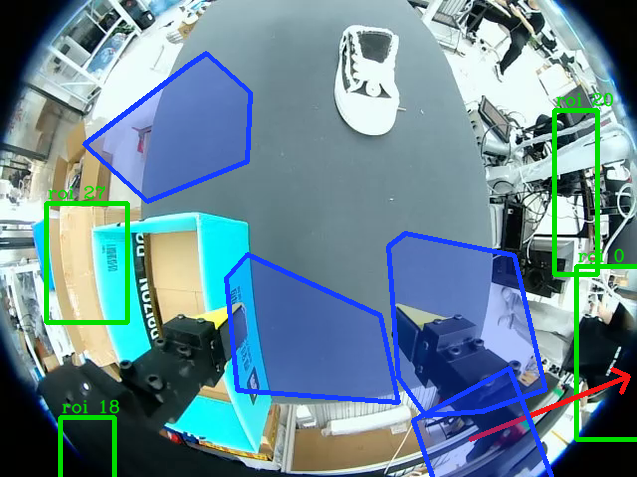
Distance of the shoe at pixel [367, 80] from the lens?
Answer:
24.8 cm
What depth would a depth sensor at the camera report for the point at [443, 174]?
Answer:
32.1 cm
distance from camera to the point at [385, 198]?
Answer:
31.9 cm
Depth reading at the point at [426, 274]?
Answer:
32.1 cm
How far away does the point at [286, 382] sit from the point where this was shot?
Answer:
32.0 cm
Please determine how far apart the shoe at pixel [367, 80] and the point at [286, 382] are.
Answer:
53.1 cm
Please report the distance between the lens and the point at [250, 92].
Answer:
31.5 cm
